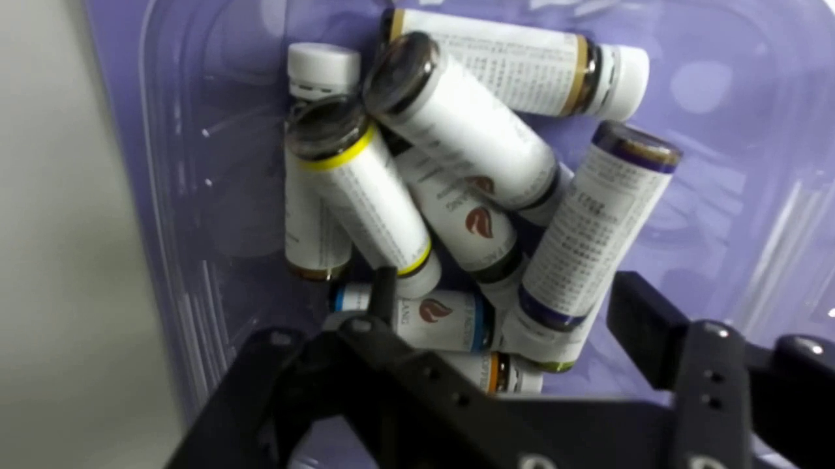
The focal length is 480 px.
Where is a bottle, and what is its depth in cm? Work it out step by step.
Position in the image: (430, 101)
Endpoints: (443, 165), (496, 98)
Span in the image = √((496 - 443)² + (165 - 98)²) = 85 px
Physical span ≈ 2.2 cm
Depth = focal length · physical span / span in the image = 480 · 2.2 / 85 = 12.4 cm
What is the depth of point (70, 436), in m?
0.254
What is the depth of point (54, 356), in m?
0.227
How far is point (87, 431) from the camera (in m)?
0.252
